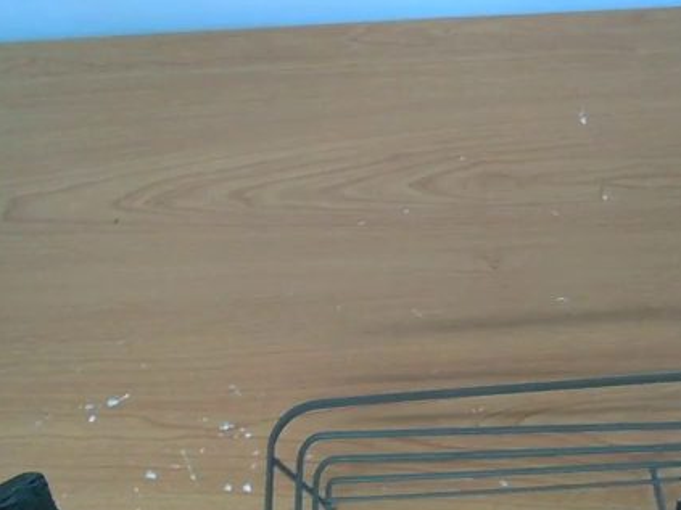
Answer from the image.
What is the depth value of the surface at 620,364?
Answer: roughly 41.4 centimetres
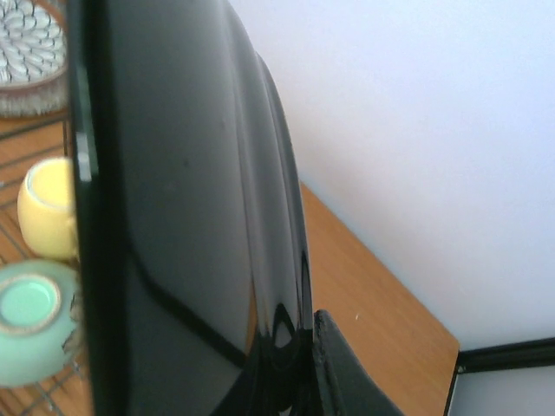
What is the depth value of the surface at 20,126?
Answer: roughly 44.2 centimetres
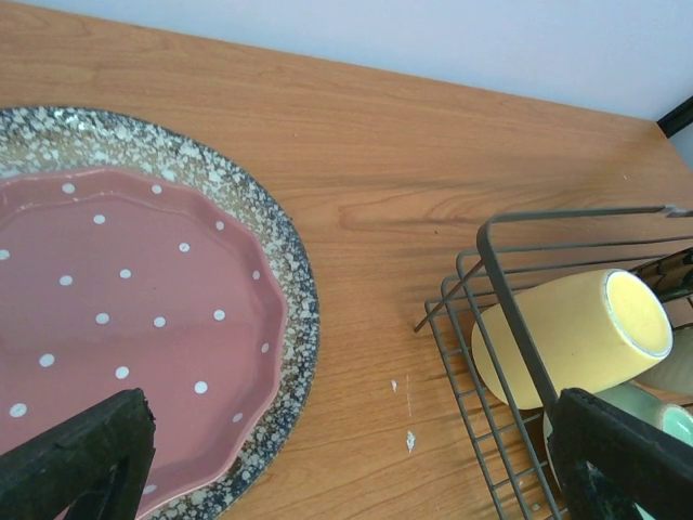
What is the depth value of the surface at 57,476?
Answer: roughly 6.6 centimetres
